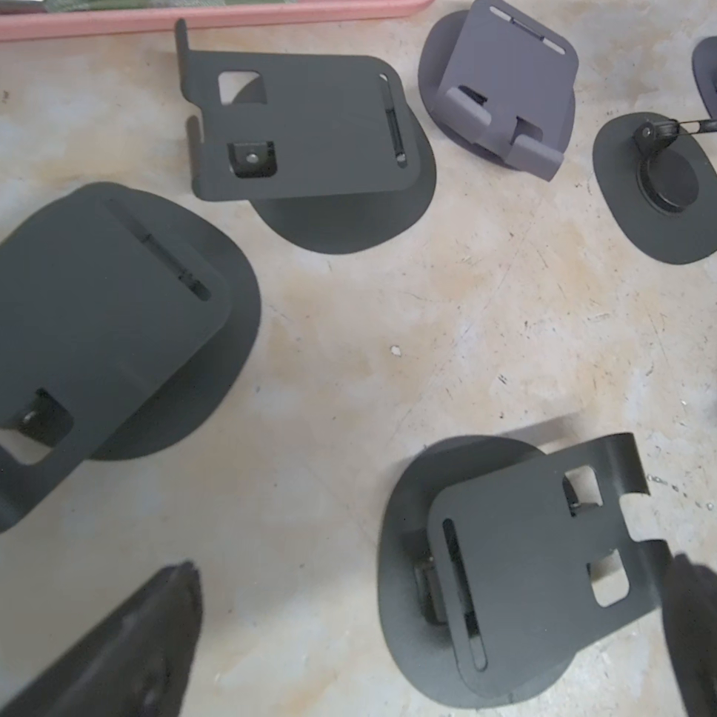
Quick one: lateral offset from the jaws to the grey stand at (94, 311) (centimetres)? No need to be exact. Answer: Left by 9 cm.
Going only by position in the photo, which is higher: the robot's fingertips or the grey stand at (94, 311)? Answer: The grey stand at (94, 311).
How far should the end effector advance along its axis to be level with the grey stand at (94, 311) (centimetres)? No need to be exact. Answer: Around 6 cm.
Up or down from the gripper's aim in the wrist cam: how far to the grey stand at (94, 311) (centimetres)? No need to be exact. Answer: Up by 2 cm.
